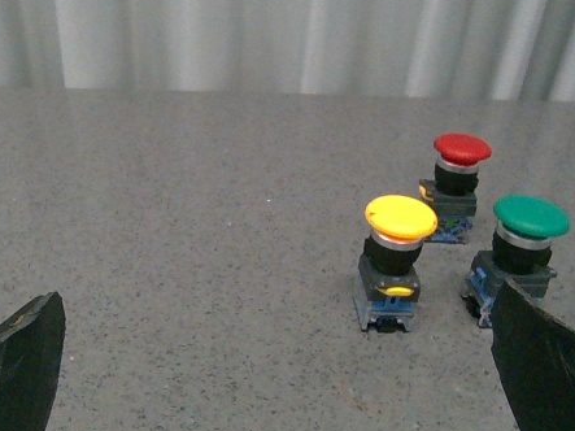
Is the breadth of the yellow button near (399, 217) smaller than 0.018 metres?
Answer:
No.
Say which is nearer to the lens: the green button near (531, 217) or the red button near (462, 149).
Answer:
The green button.
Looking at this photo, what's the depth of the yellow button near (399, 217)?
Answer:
0.278 metres.
